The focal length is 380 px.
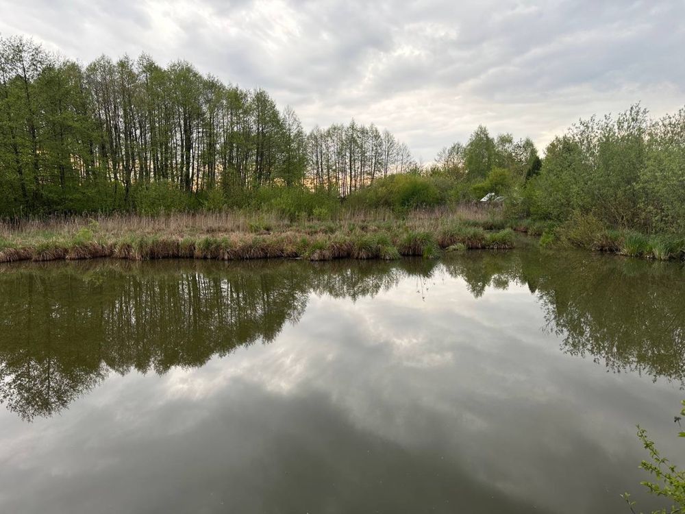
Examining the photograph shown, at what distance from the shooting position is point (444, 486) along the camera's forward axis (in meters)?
2.28

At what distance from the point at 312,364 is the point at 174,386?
139 cm

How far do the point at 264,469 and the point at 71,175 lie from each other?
21174 millimetres

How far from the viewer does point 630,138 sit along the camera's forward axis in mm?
13609

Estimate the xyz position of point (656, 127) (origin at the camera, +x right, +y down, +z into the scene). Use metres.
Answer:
(11.00, -4.55, 13.27)

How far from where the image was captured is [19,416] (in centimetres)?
321

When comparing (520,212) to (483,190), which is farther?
(483,190)

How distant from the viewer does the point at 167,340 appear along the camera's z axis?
16.1 ft

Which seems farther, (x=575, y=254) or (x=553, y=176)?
(x=553, y=176)

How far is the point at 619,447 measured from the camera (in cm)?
265

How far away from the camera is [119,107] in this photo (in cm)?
2111

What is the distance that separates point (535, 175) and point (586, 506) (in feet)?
84.7

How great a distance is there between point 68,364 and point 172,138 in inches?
823

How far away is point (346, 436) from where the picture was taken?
278 cm

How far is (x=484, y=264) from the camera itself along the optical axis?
1090 cm

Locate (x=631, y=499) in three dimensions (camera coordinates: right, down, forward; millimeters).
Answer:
(1651, 1385, 2166)

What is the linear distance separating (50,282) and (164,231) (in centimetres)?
561

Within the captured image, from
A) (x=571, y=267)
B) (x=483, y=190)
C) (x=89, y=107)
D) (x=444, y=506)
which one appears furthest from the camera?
(x=483, y=190)

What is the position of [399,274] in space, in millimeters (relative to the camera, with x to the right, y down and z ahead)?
(1404, 429, 9297)

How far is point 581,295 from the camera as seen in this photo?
7016mm

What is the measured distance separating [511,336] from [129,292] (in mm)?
6765

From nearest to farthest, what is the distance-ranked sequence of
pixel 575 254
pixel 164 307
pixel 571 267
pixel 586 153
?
pixel 164 307 → pixel 571 267 → pixel 575 254 → pixel 586 153

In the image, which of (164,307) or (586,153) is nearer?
(164,307)
